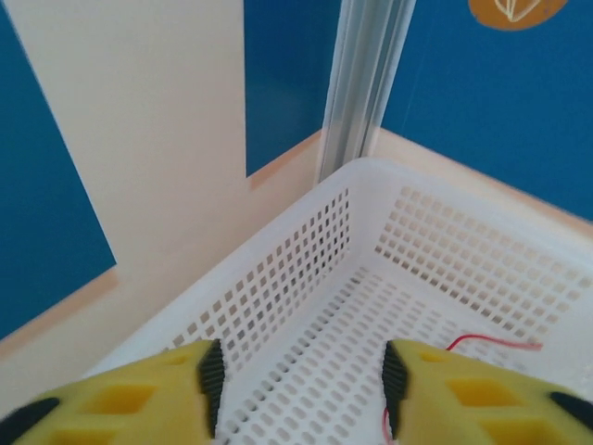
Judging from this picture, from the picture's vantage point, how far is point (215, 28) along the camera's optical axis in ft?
0.587

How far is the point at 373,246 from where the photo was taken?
37.5 centimetres

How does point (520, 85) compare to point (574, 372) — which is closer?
point (520, 85)

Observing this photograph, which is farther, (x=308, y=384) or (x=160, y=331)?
(x=308, y=384)

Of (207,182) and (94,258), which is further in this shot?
(207,182)

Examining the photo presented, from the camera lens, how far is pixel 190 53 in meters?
0.174

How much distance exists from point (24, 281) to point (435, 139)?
29.9cm

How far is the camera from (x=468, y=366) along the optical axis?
2.88 inches

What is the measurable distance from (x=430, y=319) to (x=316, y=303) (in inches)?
4.23

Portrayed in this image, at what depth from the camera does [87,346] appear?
0.216 m

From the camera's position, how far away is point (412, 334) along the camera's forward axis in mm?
326

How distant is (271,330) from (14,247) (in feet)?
0.632

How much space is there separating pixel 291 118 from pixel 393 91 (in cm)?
9.9

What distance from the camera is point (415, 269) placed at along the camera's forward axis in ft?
1.203

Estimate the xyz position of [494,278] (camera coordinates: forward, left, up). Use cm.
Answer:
(31.7, -17.3, -5.0)

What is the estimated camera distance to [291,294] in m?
0.304

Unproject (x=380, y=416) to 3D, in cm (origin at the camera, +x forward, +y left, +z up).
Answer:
(27.6, -6.3, -14.8)
